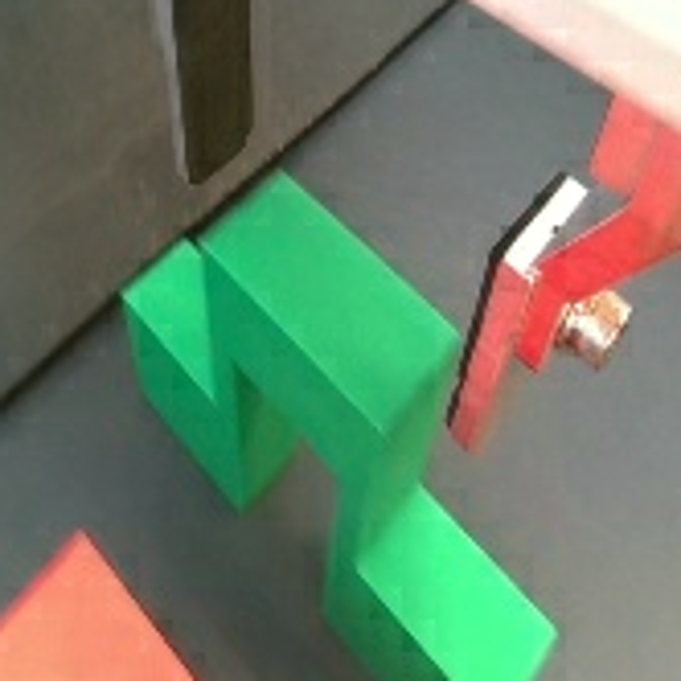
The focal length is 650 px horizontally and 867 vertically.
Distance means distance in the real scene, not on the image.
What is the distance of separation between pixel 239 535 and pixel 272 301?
10.1 cm

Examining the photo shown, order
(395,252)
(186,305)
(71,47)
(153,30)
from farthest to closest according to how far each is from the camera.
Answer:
(395,252)
(153,30)
(71,47)
(186,305)

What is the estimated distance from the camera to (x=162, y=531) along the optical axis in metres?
0.23

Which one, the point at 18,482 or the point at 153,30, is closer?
the point at 18,482

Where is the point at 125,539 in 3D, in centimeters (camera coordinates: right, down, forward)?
(-7.9, 5.5, 22.8)

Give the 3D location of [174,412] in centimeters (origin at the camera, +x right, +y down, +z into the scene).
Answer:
(-6.3, 2.1, 24.1)

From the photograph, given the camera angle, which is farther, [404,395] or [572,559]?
[572,559]

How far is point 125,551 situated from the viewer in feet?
0.74

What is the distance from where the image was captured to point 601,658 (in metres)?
0.23

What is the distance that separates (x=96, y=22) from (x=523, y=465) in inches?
8.71

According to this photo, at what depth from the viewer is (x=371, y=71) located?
376mm

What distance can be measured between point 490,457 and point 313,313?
0.13 meters

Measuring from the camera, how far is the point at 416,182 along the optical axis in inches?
13.18

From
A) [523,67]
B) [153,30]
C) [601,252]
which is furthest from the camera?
[523,67]

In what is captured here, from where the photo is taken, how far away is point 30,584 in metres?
0.22

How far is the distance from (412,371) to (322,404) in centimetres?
2.3

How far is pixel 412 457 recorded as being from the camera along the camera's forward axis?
17.4 centimetres

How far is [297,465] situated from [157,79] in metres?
0.14

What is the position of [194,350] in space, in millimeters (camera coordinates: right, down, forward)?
(-50, 3, 216)

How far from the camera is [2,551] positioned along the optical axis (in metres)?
0.22

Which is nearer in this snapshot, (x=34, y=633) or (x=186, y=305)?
(x=34, y=633)

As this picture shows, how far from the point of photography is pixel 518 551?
9.52 inches

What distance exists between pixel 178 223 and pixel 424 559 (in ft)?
0.55
